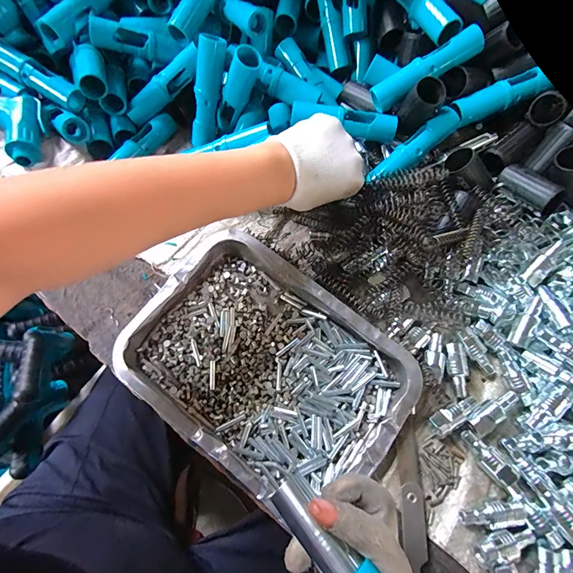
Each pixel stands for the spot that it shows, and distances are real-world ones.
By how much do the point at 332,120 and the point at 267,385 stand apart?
0.257 metres

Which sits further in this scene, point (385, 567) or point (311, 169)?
point (311, 169)

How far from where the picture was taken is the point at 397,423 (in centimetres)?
31.1

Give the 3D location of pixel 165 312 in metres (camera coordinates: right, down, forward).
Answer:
(-0.124, 0.026, 0.355)

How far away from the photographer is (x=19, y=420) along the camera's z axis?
52.6cm

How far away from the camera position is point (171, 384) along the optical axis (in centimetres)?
33.3

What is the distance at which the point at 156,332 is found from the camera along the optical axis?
35.0 centimetres

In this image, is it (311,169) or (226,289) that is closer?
(311,169)

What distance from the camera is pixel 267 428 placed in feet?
1.031

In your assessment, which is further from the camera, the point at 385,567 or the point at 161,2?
the point at 161,2

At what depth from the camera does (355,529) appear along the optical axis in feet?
0.617

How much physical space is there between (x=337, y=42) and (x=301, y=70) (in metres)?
0.065

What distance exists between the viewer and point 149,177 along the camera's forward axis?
234 millimetres

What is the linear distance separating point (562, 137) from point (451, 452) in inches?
13.77

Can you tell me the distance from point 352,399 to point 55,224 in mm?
275

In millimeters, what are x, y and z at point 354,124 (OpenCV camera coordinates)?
(77, -185, 396)

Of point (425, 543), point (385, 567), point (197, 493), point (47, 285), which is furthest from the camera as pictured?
point (197, 493)

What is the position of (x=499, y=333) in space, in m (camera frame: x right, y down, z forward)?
(0.220, 0.048, 0.358)

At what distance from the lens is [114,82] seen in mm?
423

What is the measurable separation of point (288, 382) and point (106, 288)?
22.5 cm

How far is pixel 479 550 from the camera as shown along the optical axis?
0.927 feet

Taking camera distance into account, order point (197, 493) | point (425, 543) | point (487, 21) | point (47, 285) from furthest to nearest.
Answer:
point (197, 493) → point (487, 21) → point (425, 543) → point (47, 285)

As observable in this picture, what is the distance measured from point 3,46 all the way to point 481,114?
56.9 centimetres
